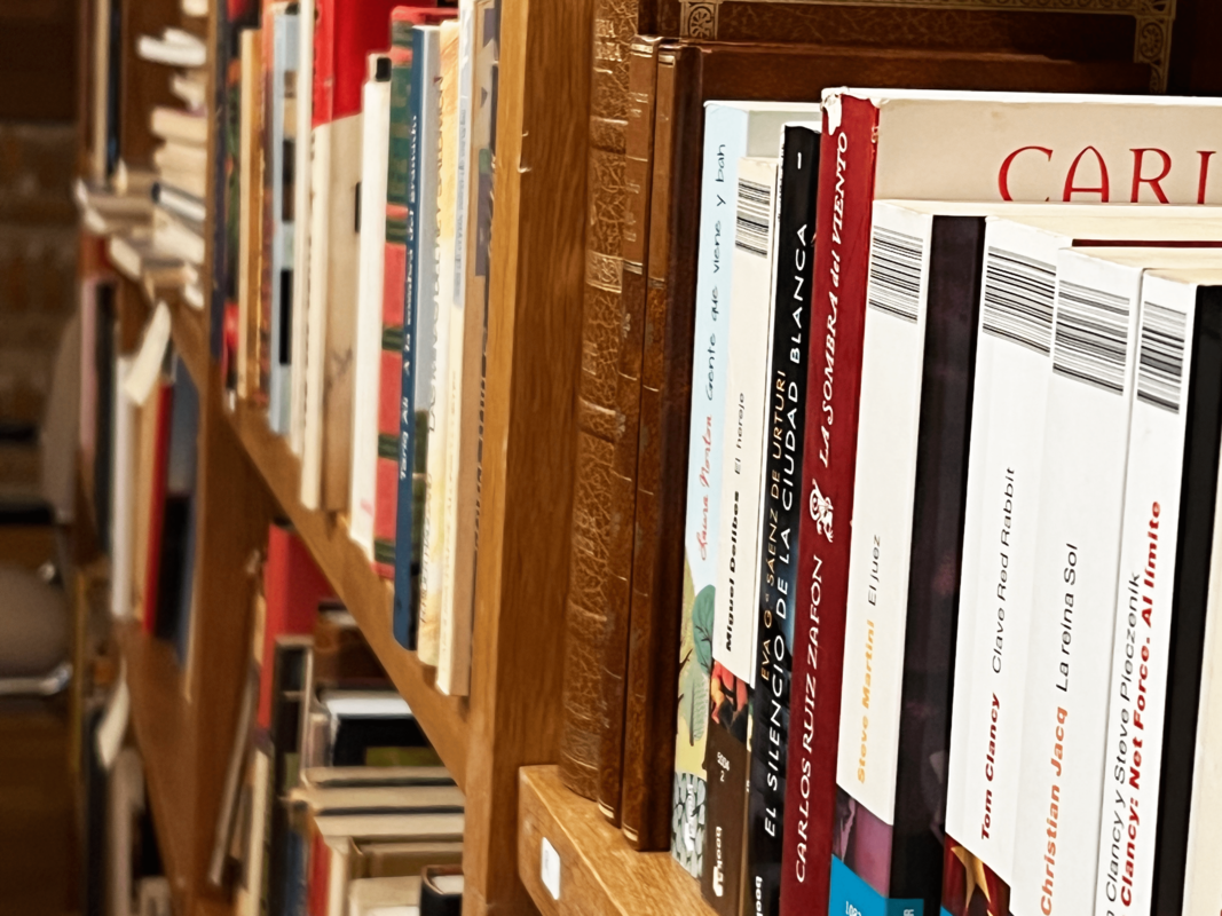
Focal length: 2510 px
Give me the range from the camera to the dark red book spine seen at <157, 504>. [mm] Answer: Around 1989 mm
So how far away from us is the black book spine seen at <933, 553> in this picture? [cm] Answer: Around 65.0 cm
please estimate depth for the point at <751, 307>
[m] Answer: Around 0.726 m
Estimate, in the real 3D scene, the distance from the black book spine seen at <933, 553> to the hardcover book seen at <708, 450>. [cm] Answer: Around 12.8 cm
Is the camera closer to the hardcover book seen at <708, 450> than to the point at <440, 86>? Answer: Yes
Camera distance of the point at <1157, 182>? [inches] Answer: Around 27.1 in
